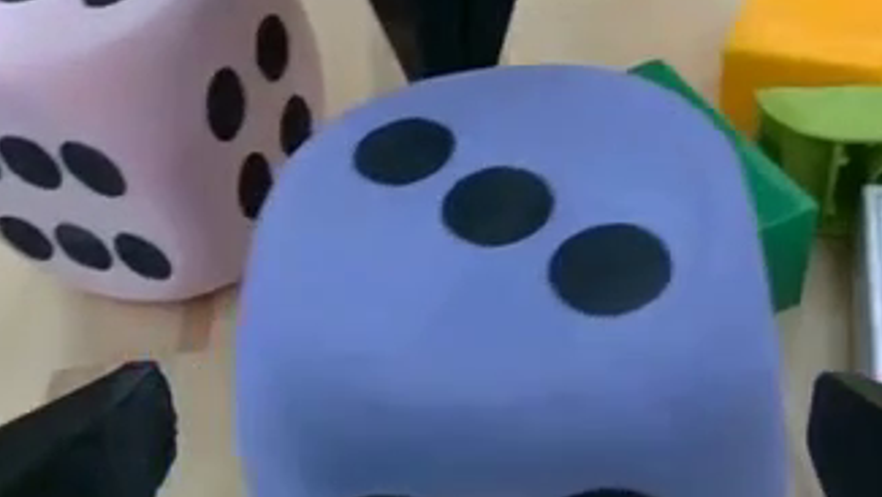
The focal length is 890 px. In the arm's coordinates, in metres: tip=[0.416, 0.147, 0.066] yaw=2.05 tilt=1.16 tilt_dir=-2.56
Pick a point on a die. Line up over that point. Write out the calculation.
Die: pixel (508, 408)
Going straight down, the gripper lands at: (495, 405)
Gap right in the image ≈ 0.001 m
Gap up in the image ≈ -0.004 m
Image right, in the arm's axes = (cos(yaw), sin(yaw)) = (cos(2.05), sin(2.05)) = (-0.461, 0.887)
Image up, in the arm's axes = (-sin(yaw), cos(yaw)) = (-0.887, -0.461)
Move = gap right * image right + gap up * image up = 0.001 * (-0.461, 0.887) + (-0.004) * (-0.887, -0.461) = (0.003, 0.003) m
New position = tip + move = (0.416, 0.147) + (0.003, 0.003) = (0.419, 0.150) m
Length of the move = sqrt(0.003^2 + 0.003^2) = 0.004 m
Already lined up (within 0.02 m)? 0.004 < 0.02, so yes
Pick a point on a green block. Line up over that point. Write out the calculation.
Green block: pixel (785, 210)
Going straight down, the gripper lands at: (495, 405)
Gap right in the image ≈ 0.059 m
Gap up in the image ≈ 0.075 m
Image right, in the arm's axes = (cos(yaw), sin(yaw)) = (cos(2.05), sin(2.05)) = (-0.461, 0.887)
Image up, in the arm's axes = (-sin(yaw), cos(yaw)) = (-0.887, -0.461)
Move = gap right * image right + gap up * image up = 0.059 * (-0.461, 0.887) + 0.075 * (-0.887, -0.461) = (-0.094, 0.018) m
New position = tip + move = (0.416, 0.147) + (-0.094, 0.018) = (0.322, 0.165) m
Length of the move = sqrt((-0.094)^2 + 0.018^2) = 0.096 m
Already lined up (within 0.02 m)? 0.096 >= 0.02, so no
